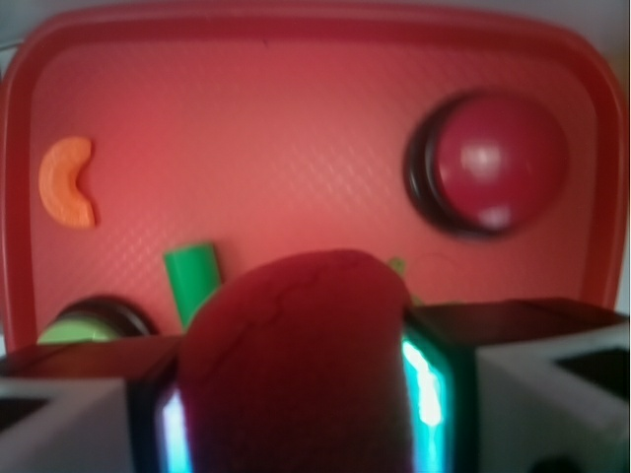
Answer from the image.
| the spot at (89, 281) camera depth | 22.3 centimeters |
